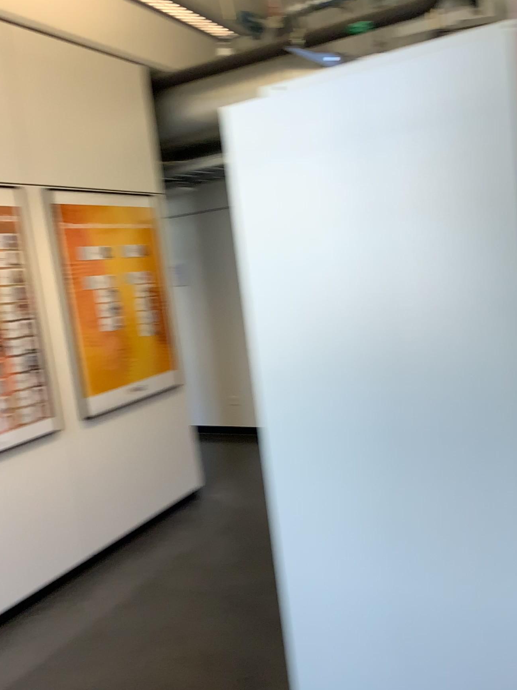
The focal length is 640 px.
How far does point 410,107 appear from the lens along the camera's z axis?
1035 millimetres

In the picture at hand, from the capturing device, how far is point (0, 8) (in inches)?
124

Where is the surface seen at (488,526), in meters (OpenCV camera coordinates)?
(0.39, 0.31, 1.08)

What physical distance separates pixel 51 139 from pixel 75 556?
2254mm

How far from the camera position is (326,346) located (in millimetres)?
1178

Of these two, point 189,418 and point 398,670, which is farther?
point 189,418

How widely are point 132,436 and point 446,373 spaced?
121 inches

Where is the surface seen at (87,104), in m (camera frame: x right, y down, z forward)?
(-0.98, -1.38, 3.67)

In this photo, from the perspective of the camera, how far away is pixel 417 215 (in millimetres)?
1059

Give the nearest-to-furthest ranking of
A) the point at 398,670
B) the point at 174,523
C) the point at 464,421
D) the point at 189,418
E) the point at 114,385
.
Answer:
the point at 464,421 → the point at 398,670 → the point at 114,385 → the point at 174,523 → the point at 189,418

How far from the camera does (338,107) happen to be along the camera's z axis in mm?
1098

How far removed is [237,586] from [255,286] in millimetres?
2359

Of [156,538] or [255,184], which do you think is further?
[156,538]

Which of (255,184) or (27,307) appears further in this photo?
(27,307)

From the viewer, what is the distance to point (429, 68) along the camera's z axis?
1021 mm

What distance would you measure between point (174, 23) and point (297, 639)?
4.02 metres

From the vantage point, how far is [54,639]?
292cm

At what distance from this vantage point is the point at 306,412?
1.22 metres

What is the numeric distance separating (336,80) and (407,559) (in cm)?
86

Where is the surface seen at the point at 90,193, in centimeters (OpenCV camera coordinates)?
(-96, -86, 365)

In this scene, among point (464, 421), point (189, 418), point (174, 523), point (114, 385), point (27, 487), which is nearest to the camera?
point (464, 421)

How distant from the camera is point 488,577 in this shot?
1.10 meters

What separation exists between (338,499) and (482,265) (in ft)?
1.65
